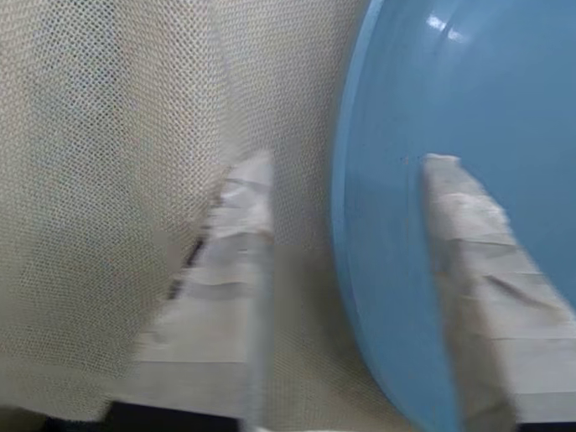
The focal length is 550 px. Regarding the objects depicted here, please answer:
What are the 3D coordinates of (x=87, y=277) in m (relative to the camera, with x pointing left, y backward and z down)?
(0.042, -0.115, 0.013)

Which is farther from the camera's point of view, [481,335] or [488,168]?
[488,168]

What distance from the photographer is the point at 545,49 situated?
16.2 centimetres

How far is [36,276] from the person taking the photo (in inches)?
4.38

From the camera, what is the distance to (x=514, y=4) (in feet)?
0.496

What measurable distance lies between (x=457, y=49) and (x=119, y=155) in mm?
98

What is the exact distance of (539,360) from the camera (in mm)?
87

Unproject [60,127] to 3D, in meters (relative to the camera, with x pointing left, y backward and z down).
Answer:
(0.039, -0.094, -0.015)

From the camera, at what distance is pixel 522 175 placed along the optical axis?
6.88 inches

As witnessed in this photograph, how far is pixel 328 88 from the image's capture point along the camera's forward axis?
0.416 ft

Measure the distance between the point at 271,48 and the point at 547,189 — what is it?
0.384ft

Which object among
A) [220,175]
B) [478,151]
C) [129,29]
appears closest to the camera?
[129,29]

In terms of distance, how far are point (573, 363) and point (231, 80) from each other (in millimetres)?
79

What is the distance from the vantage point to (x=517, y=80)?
162 mm

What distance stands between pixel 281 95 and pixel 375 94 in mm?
31

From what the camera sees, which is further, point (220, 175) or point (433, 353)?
point (433, 353)

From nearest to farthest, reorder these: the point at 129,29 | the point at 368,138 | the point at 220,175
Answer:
1. the point at 129,29
2. the point at 220,175
3. the point at 368,138

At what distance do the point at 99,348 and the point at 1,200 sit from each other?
50 mm

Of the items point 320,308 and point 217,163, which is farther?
point 320,308

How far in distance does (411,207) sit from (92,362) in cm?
9.4

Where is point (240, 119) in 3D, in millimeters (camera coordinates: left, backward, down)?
(10, -114, -20)

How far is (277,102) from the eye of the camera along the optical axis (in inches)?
4.71

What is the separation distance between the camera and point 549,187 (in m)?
0.181
